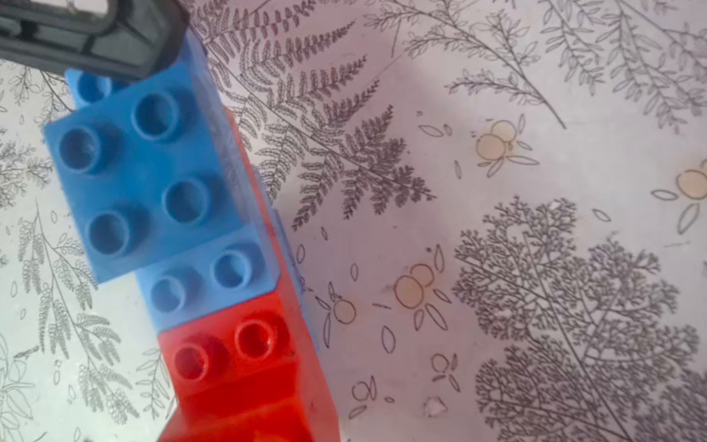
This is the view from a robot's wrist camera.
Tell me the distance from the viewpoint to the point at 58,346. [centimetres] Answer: 18.3cm
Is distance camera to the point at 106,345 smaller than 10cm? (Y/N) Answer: N
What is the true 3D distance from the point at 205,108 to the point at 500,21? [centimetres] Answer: 15.2cm
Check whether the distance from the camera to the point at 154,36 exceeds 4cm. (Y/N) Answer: Y
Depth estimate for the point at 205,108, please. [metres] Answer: 0.094m
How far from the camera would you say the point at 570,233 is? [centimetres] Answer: 18.3cm
